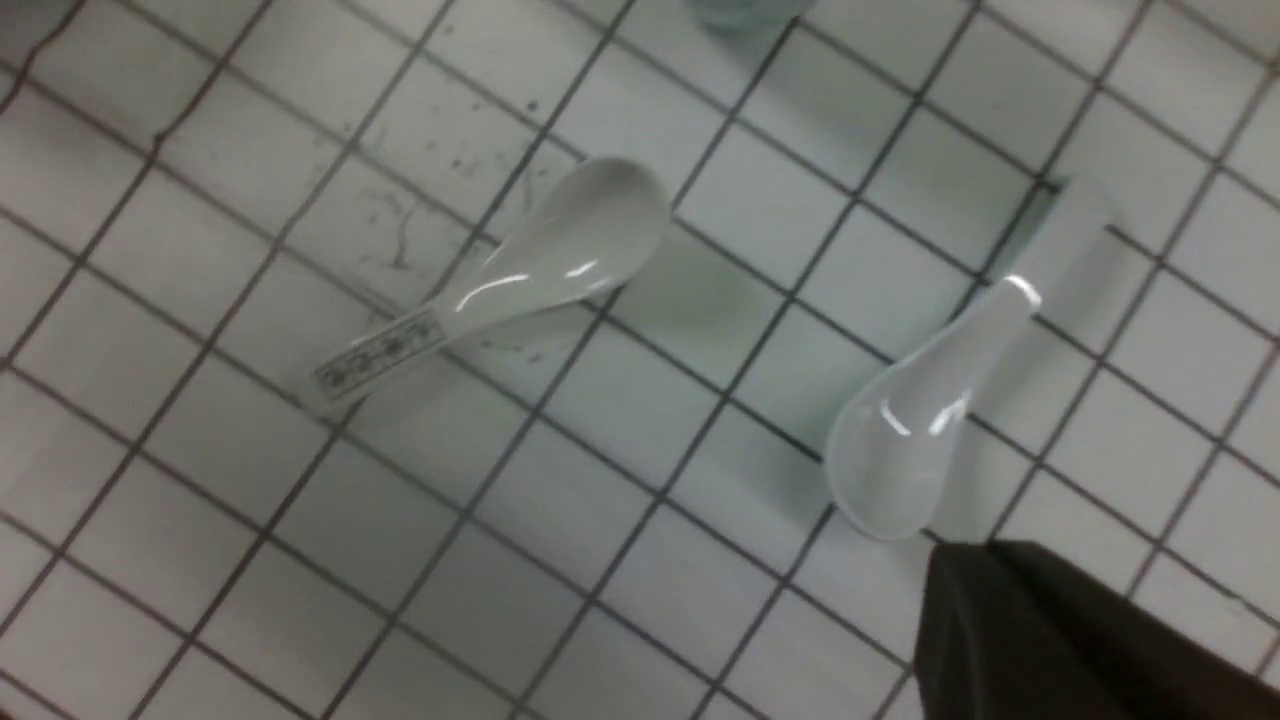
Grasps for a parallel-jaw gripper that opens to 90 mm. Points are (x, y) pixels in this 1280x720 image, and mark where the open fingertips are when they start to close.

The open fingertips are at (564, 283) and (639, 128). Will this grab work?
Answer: No

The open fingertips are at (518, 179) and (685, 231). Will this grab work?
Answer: Yes

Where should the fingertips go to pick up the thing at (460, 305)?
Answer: [[570, 133], [634, 332]]

